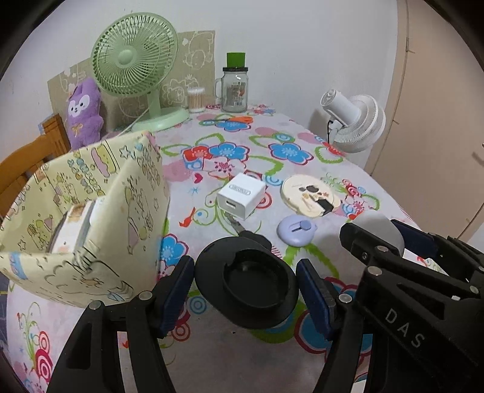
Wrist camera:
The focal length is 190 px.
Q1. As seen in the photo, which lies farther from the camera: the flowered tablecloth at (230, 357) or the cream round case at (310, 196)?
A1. cream round case

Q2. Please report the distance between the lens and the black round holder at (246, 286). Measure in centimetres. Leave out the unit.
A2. 10.8

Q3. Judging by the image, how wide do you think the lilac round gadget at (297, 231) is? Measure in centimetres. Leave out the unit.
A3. 3.9

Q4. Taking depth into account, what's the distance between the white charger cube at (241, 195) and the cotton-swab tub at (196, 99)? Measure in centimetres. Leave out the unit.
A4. 43.8

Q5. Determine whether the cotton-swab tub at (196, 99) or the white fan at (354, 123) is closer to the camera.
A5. cotton-swab tub

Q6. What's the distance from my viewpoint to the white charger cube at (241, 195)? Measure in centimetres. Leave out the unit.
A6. 20.2

